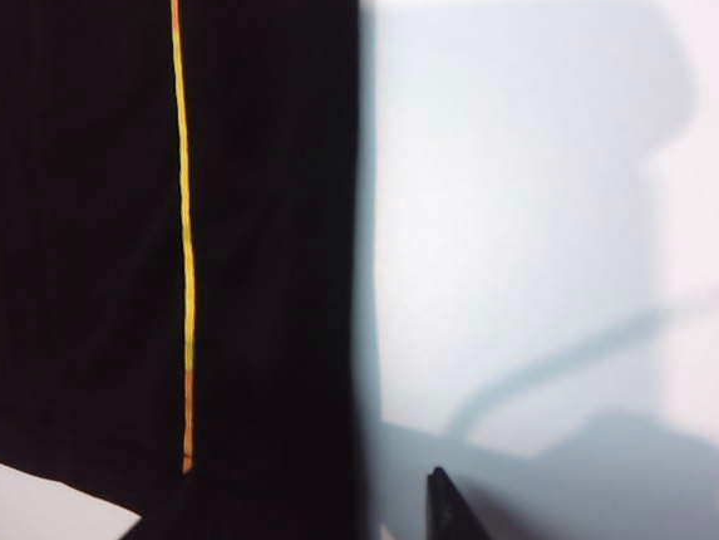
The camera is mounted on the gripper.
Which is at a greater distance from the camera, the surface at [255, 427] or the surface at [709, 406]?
surface at [255, 427]
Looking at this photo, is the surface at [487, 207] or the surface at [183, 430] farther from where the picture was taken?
surface at [183, 430]
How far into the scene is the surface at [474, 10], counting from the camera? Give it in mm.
100
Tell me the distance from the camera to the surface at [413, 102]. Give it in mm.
108
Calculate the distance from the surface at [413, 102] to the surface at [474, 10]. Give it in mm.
19
